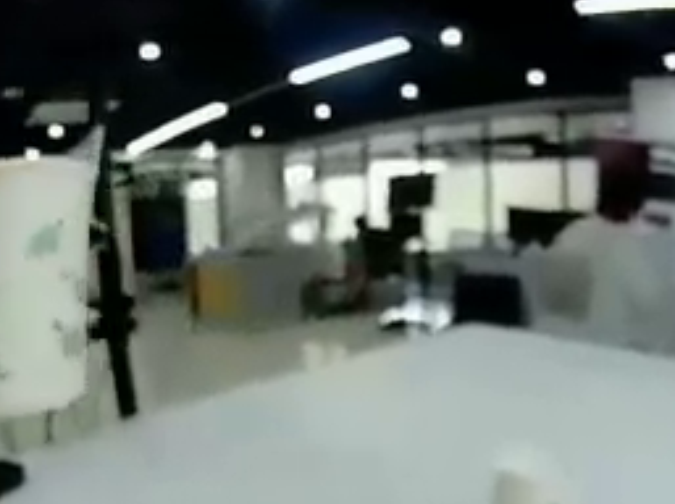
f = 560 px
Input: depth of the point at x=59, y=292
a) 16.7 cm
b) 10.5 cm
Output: a) 16.7 cm
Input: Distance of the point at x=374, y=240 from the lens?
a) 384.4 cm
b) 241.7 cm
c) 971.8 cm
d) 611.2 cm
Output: d) 611.2 cm
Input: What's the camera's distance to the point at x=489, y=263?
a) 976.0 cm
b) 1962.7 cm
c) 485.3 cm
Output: c) 485.3 cm
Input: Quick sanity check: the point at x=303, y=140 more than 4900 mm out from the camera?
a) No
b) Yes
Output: b) Yes
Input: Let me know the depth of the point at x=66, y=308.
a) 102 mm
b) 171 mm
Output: b) 171 mm
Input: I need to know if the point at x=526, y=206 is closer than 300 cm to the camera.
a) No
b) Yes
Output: a) No
